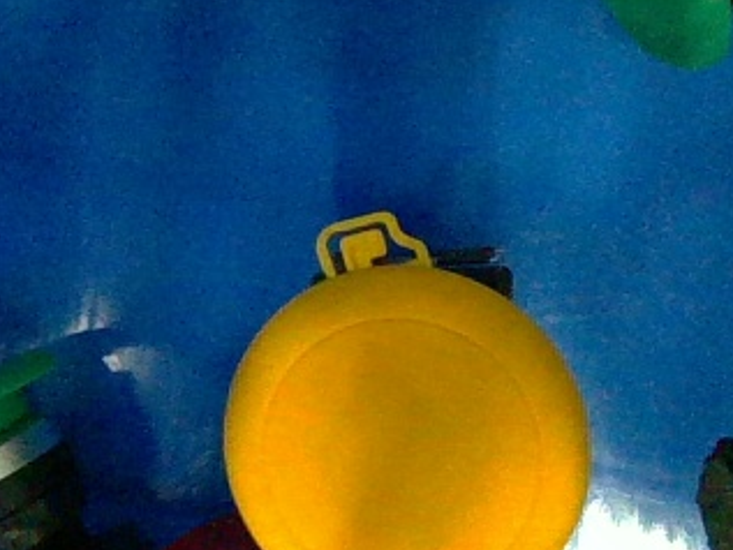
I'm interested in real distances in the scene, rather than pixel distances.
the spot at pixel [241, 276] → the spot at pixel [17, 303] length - 4.6 cm
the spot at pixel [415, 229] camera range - 17.0 cm
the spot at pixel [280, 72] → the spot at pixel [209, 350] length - 5.4 cm
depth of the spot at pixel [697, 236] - 16.6 cm
